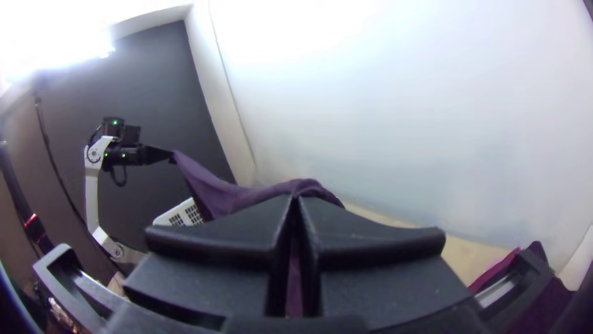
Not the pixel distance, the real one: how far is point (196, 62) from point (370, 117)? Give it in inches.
57.8 inches
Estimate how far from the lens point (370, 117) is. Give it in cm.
64.4 centimeters
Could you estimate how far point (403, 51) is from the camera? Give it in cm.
47.1 centimeters
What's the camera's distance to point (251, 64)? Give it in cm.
99.1 centimeters
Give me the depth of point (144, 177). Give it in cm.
134.3 centimeters
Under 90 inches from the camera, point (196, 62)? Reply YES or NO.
YES
